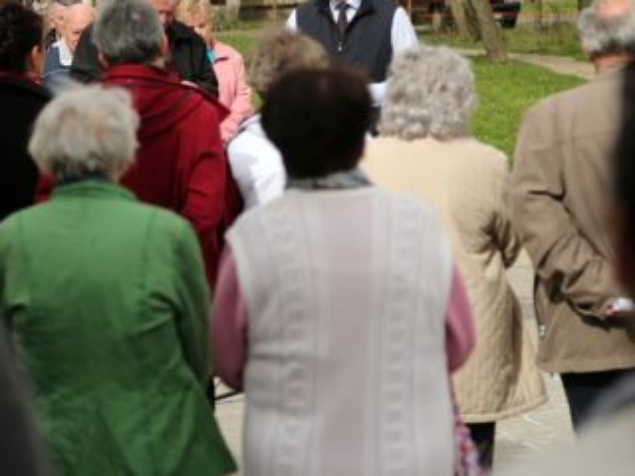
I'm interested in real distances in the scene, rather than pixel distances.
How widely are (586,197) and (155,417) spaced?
1.57m

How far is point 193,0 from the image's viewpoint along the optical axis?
10671mm

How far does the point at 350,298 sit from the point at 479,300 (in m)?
1.51

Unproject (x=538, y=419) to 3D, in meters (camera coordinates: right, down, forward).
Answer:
(0.94, 0.77, 9.02)

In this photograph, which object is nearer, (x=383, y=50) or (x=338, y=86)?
(x=338, y=86)

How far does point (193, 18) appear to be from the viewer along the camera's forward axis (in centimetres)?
1066

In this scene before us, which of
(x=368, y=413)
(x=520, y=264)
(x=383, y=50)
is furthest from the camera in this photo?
(x=520, y=264)

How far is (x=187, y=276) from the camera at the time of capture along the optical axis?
17.5ft

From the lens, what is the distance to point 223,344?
5.08m

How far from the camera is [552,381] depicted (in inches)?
384

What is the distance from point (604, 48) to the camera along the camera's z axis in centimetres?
645

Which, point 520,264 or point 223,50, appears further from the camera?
point 520,264

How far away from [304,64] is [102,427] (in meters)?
2.01

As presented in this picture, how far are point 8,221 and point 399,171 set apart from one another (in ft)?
4.51

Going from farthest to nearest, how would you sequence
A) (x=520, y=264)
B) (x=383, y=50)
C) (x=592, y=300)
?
(x=520, y=264) > (x=383, y=50) > (x=592, y=300)

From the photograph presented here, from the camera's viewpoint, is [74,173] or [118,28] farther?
[118,28]

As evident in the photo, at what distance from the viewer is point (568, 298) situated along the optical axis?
625cm

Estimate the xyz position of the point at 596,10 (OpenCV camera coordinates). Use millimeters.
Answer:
(854, -696, 6502)

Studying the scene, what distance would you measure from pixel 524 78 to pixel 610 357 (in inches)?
897

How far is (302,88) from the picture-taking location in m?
5.12

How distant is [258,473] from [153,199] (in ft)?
7.15

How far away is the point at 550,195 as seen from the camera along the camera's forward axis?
6219mm

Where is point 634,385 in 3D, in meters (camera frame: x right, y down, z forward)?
(0.31, 0.15, 2.11)
